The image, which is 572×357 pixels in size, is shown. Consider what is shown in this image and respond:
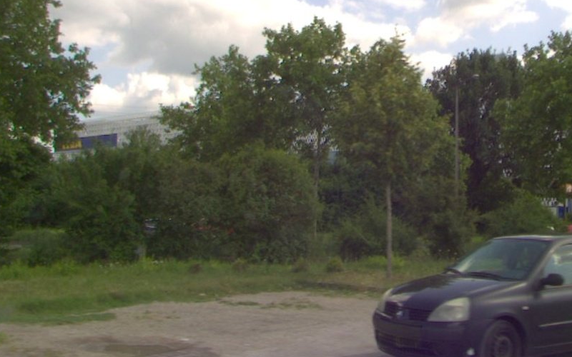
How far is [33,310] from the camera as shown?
1177cm

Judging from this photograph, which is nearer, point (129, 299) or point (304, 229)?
point (129, 299)

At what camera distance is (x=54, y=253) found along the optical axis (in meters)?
21.9

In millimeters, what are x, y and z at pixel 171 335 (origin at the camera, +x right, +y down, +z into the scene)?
(-1474, 1996, 9344)

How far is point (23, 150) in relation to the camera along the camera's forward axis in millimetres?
22255

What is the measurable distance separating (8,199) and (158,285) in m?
10.8

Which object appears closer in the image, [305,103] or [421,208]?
[421,208]

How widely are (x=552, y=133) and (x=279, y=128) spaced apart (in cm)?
1532

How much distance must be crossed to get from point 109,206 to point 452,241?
12.0 m

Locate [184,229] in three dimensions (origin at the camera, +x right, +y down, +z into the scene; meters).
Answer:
(-3.14, 1.56, 22.54)

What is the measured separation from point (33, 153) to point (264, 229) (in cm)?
758

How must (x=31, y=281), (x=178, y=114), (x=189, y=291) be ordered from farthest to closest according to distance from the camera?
(x=178, y=114)
(x=31, y=281)
(x=189, y=291)

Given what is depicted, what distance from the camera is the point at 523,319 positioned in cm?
670

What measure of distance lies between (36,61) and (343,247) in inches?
540

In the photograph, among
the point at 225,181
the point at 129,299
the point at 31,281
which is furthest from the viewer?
the point at 225,181

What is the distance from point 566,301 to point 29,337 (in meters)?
6.54

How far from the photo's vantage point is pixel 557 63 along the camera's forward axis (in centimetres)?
3480

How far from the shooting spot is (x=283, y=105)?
29972 millimetres

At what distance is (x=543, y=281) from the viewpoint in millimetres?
6976

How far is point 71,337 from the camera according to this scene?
936cm

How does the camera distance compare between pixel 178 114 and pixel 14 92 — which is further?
pixel 178 114

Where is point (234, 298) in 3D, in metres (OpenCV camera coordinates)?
(-0.97, 2.27, 13.83)

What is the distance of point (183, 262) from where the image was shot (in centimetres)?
1908
